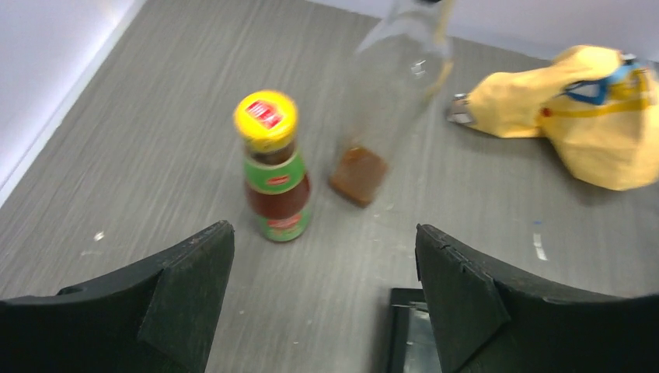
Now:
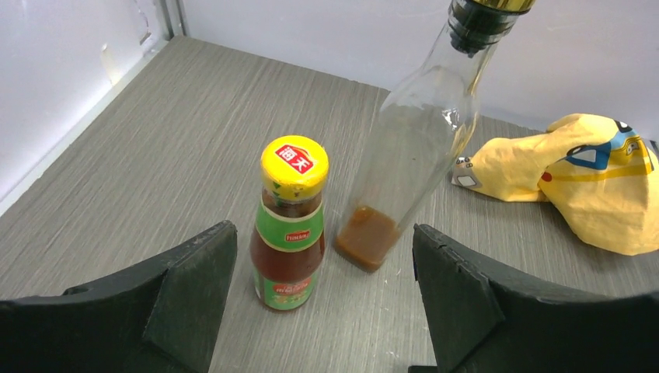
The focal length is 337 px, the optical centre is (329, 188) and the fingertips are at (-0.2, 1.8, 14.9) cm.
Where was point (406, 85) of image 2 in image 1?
[377, 34]
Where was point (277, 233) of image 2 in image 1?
[259, 179]
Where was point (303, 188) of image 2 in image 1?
[272, 141]
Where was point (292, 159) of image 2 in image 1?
[261, 115]
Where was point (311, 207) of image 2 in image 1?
[286, 156]
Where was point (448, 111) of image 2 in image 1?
[417, 59]
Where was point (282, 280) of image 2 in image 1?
[273, 217]
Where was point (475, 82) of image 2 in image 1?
[440, 31]
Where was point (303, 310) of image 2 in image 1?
[299, 241]
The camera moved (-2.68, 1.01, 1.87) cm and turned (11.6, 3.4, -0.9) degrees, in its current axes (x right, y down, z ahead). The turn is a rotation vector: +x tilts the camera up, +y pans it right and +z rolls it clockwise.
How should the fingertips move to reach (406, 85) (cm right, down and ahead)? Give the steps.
Same point in image 1: (377, 34)
Lens distortion: small
With the camera's turn undone = (377, 34) rotated by (-11.6, -3.4, 0.9) degrees = (356, 112)
Parallax in x = 356 − 406 = -50 px
Pixels from centre = 356 − 329 = 27 px
Depth = (focal length × move right − pixels from centre × move ahead) ÷ parallax = (337 × (-2.68) − 27 × 1.87) ÷ (-50) = (-903.16 − 50.49) ÷ (-50) = -953.65 ÷ (-50) = 19.1 cm
Right of the camera = (x − centre x) × depth ÷ focal length = (406 − 329) × 19.1 ÷ 337 = 4.4 cm
Down from the camera = (y − centre y) × depth ÷ focal length = (85 − 188) × 19.1 ÷ 337 = -5.8 cm
From the fingertips = (right, down, depth) − fingertips = (4.4, -5.8, 19.1) − (-0.2, 1.8, 14.9) = (4.6, -7.6, 4.2) cm
Between the fingers? no
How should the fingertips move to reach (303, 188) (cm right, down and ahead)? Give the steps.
Same point in image 1: (272, 141)
Lens distortion: small
With the camera's turn undone = (272, 141) rotated by (-11.6, -3.4, 0.9) degrees = (252, 208)
Parallax in x = 252 − 303 = -51 px
Pixels from centre = 252 − 329 = -77 px
Depth = (focal length × move right − pixels from centre × move ahead) ÷ parallax = (337 × (-2.68) − (-77) × 1.87) ÷ (-51) = (-903.16 − (-143.99)) ÷ (-51) = -759.17 ÷ (-51) = 14.9 cm
Right of the camera = (x − centre x) × depth ÷ focal length = (303 − 329) × 14.9 ÷ 337 = -1.1 cm
Down from the camera = (y − centre y) × depth ÷ focal length = (188 − 188) × 14.9 ÷ 337 = 0.0 cm
From the fingertips = (right, down, depth) − fingertips = (-1.1, 0.0, 14.9) − (-0.2, 1.8, 14.9) = (-0.9, -1.8, 0.0) cm
Between the fingers? maybe
